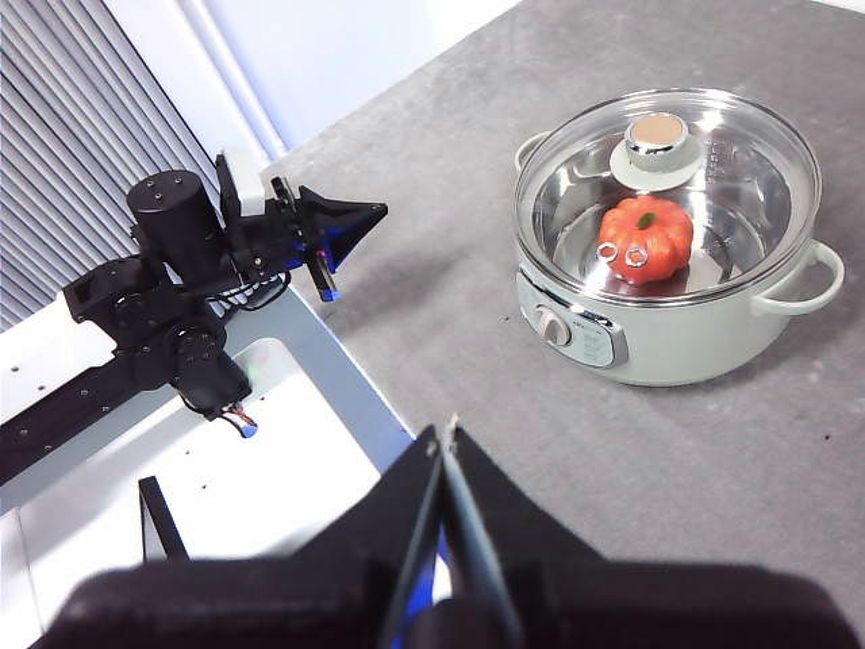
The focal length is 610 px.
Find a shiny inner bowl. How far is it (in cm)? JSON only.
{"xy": [752, 195], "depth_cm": 54.4}
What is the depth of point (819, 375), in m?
0.520
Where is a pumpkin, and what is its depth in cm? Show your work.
Location: (646, 233)
Edge pixels: (598, 232), (689, 246)
Size in pixels = √((689 − 598)² + (246 − 232)²) = 92 px
Actual size ≈ 7.7 cm
Distance from the camera = focal length × actual size ÷ size in pixels = 610 × 7.7 ÷ 92 = 51.1 cm
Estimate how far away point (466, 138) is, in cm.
82.7
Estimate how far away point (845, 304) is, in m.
0.552
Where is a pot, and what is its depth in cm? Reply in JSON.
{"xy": [653, 318], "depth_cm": 45.5}
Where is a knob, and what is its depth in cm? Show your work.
Location: (554, 330)
Edge pixels: (535, 311), (567, 343)
Size in pixels = √((567 − 535)² + (343 − 311)²) = 45 px
Actual size ≈ 3.7 cm
Distance from the camera = focal length × actual size ÷ size in pixels = 610 × 3.7 ÷ 45 = 50.2 cm
